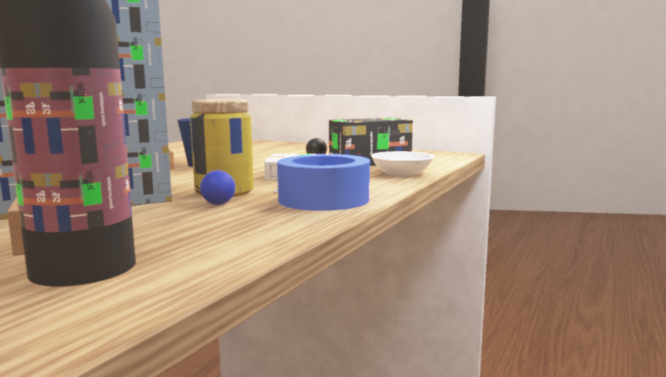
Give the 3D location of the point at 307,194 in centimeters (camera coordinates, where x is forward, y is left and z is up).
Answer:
(58.0, 2.8, -0.7)

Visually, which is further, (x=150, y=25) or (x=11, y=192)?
(x=150, y=25)

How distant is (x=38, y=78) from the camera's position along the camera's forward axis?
340 mm

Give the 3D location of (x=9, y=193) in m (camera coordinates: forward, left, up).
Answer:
(0.547, 0.337, -0.005)

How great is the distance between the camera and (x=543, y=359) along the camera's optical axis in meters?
1.773

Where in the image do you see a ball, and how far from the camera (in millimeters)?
(316, 146), 932 millimeters

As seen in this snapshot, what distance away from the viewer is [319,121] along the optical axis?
119.2 centimetres

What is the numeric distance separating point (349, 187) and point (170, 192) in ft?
0.708

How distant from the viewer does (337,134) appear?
0.879 m

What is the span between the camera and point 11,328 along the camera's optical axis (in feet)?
1.007

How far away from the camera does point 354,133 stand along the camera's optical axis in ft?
2.815

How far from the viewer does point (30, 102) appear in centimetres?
34.4

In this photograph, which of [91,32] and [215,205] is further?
[215,205]

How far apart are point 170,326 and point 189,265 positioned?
0.102m

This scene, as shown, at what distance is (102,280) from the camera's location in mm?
380

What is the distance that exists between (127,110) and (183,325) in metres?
0.343

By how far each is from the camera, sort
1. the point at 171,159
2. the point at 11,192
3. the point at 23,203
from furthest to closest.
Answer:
the point at 171,159
the point at 11,192
the point at 23,203

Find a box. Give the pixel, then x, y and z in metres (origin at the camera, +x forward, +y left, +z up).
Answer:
(369, 136), at (0.870, -0.060, 0.086)

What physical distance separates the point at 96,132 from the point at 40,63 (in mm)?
54

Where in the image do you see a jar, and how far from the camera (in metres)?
(222,141), 0.628 metres
